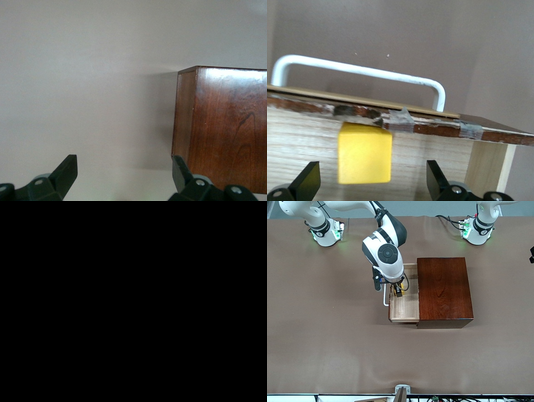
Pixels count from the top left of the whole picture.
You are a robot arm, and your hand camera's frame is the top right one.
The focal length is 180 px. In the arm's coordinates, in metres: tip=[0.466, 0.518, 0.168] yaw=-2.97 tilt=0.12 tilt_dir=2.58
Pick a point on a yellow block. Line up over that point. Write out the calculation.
Yellow block: at (364, 152)
Going straight down, the gripper lands at: (373, 164)
Error right in the image ≈ -0.008 m
Error up in the image ≈ 0.014 m
Image right, in the arm's axes = (cos(yaw), sin(yaw)) = (cos(-2.97), sin(-2.97)) = (-0.985, -0.171)
Image up, in the arm's axes = (-sin(yaw), cos(yaw)) = (0.171, -0.985)
Move = error right * image right + error up * image up = -0.008 * (-0.985, -0.171) + 0.014 * (0.171, -0.985) = (0.010, -0.012) m
New position = tip + move = (0.466, 0.518) + (0.010, -0.012) = (0.476, 0.506) m
Distance to move = sqrt(0.010^2 + (-0.012)^2) = 0.016 m
Lined up already (within 0.02 m)? 0.016 < 0.02, so yes
